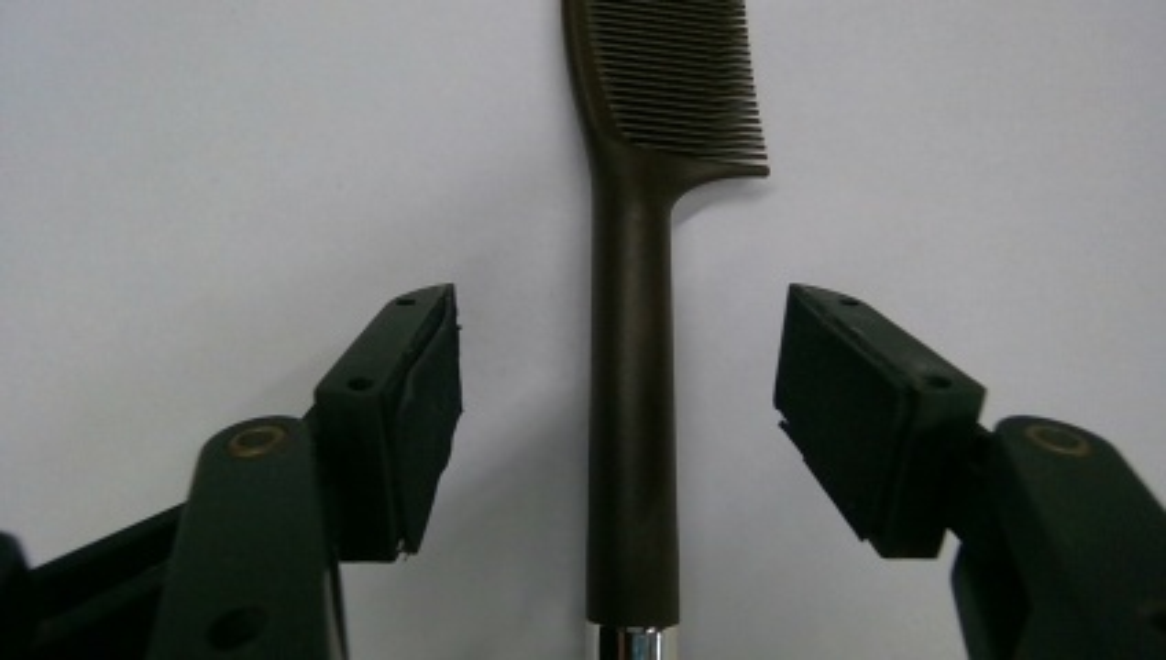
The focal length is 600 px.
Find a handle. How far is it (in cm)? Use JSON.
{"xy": [633, 570], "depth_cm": 11.6}
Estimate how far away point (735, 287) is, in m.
0.153
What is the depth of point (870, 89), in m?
0.168
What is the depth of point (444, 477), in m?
0.139
